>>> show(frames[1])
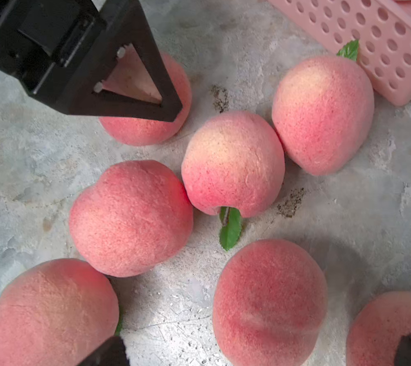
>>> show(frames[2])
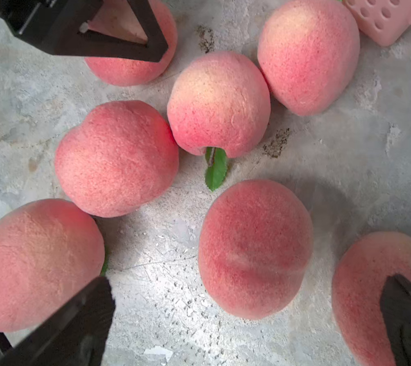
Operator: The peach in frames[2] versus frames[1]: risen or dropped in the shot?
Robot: Risen
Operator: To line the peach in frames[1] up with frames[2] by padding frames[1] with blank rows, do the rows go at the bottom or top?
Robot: Bottom
